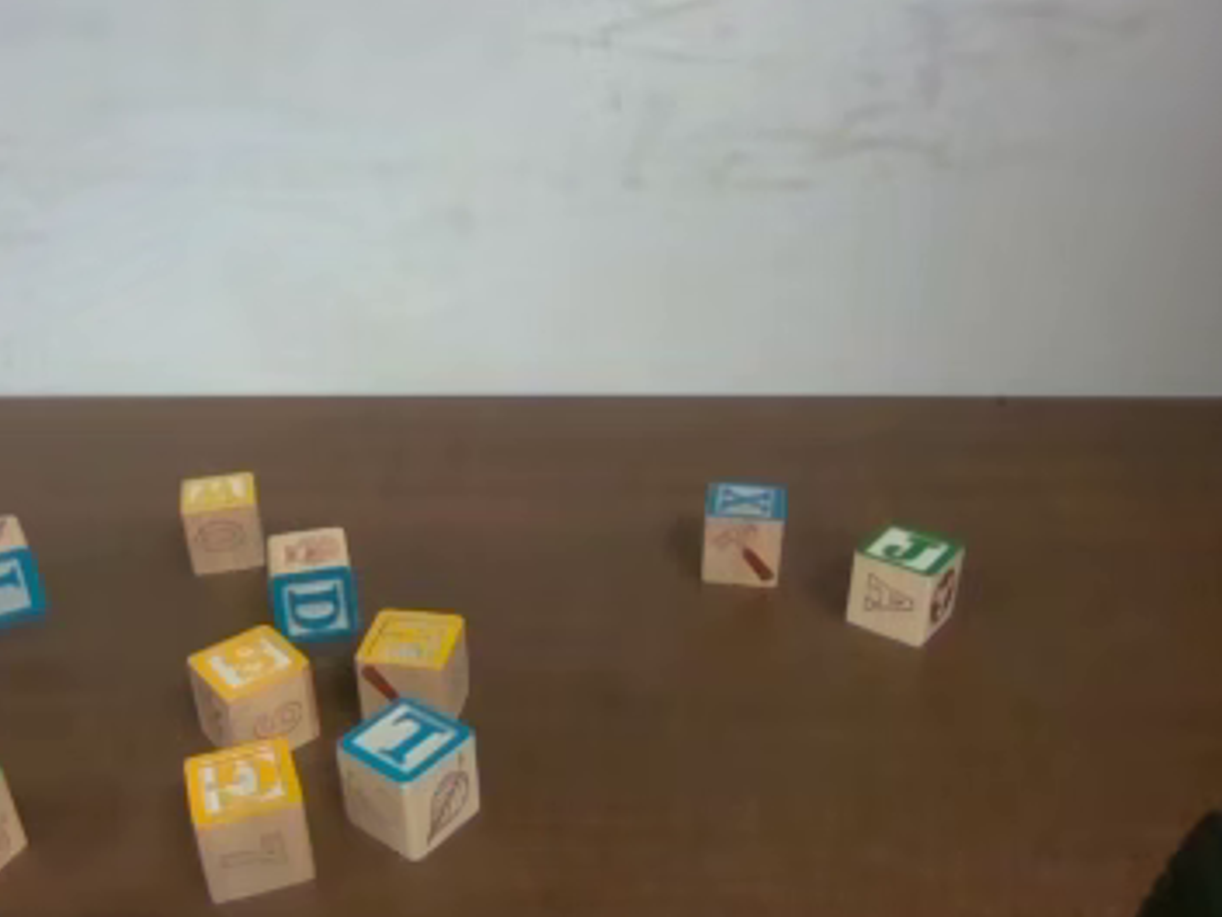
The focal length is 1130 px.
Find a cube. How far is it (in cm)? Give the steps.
Pixel: (407, 752)
Edges: (356, 821), (467, 726)
Apparent span = √((467 - 356)² + (821 - 726)²) = 146 px
True span ≈ 4.4 cm
Depth = focal length × true span / apparent span = 1130 × 4.4 / 146 = 34.1 cm
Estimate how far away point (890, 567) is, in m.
0.407
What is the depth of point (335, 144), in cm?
57.3
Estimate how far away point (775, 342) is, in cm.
60.5
